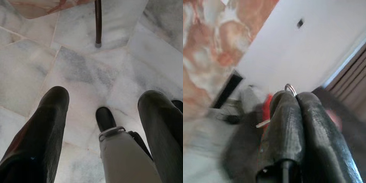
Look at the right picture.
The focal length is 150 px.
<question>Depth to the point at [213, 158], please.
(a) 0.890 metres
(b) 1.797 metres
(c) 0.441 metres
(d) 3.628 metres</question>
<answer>a</answer>
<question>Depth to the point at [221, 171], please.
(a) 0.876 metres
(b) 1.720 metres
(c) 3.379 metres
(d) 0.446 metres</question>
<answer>a</answer>
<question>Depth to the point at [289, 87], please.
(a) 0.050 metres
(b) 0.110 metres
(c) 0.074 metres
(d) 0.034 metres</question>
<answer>b</answer>
